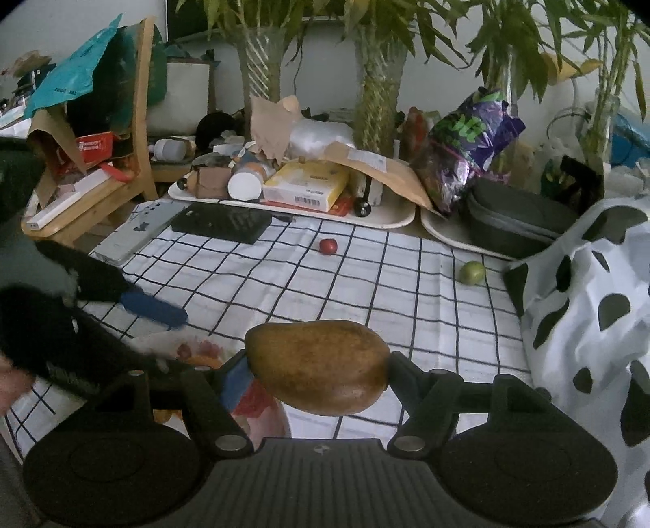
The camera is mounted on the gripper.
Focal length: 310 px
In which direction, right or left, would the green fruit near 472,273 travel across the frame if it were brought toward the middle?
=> Left
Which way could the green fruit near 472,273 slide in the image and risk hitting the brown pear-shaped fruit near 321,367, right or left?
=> Left
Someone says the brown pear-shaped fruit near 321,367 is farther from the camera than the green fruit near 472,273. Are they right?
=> No
